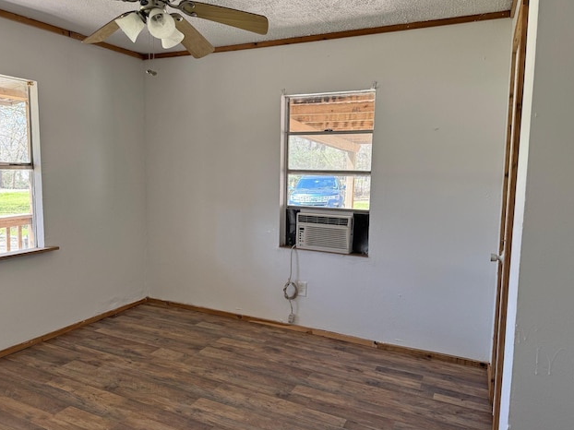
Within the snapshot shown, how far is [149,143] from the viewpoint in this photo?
158 inches

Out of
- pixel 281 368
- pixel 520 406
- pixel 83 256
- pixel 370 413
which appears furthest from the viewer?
pixel 83 256

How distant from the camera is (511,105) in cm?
249

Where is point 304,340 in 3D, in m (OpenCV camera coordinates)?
(0.14, 1.03, 3.35)

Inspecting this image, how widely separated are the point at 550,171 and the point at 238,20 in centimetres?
151

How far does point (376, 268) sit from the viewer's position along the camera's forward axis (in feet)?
10.6

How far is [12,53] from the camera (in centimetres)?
290

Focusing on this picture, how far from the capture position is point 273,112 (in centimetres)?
347

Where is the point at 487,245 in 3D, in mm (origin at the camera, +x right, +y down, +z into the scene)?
(1407, 216, 2872)

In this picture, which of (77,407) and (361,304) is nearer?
(77,407)

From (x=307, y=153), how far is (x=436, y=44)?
1.26 metres

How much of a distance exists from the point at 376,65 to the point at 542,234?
217cm

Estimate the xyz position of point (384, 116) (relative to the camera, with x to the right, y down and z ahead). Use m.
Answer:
(0.74, -0.74, 3.10)

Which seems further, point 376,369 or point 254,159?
point 254,159

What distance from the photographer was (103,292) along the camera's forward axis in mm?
3761

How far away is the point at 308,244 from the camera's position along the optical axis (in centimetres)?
347

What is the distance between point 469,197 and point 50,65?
10.8 feet

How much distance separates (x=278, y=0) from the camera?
257cm

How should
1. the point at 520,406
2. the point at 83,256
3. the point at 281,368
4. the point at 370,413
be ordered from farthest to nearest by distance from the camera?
the point at 83,256, the point at 281,368, the point at 370,413, the point at 520,406

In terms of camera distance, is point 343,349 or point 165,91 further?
point 165,91

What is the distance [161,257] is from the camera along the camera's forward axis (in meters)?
4.11

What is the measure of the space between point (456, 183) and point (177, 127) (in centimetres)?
251

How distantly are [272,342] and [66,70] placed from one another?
108 inches
